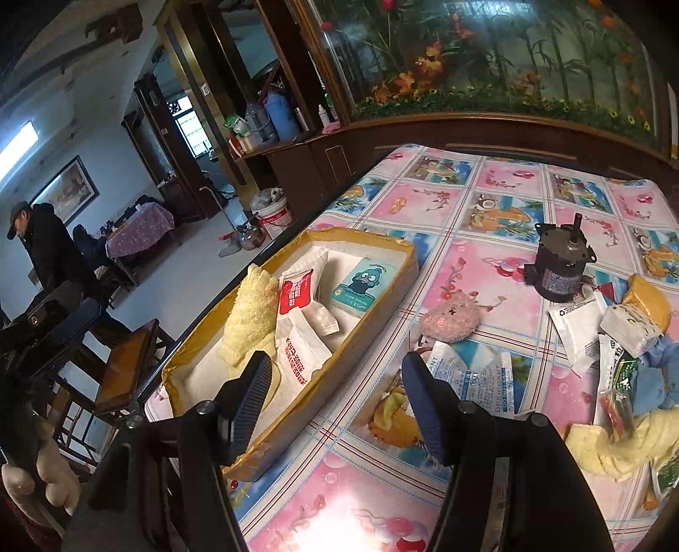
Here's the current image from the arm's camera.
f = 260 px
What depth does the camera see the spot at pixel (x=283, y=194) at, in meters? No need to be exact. Depth: 1.91 meters.
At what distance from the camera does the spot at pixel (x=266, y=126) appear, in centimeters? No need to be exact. It's about 150 centimeters away.
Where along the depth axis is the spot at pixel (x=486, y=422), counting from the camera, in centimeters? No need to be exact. Roughly 6 centimeters.
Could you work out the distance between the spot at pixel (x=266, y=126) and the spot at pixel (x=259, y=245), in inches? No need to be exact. About 41 inches, straight-line.
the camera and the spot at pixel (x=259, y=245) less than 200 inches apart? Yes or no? Yes
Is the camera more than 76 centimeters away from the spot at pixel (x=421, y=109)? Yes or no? Yes
